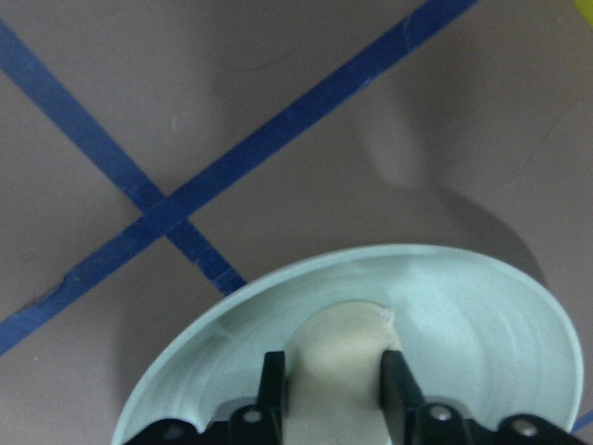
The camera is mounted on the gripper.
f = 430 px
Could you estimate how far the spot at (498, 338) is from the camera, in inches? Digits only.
7.4

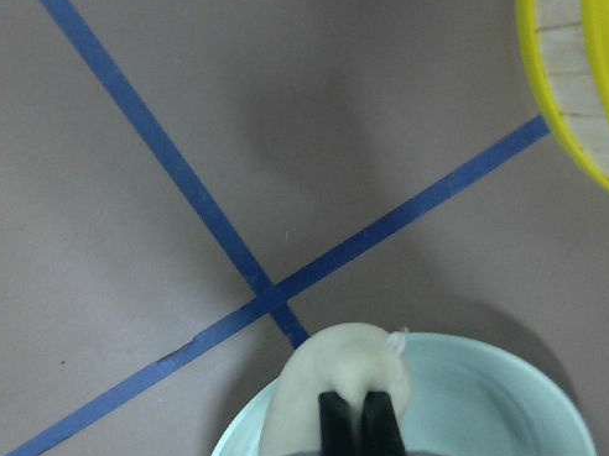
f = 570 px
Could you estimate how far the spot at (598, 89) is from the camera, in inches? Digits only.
7.9

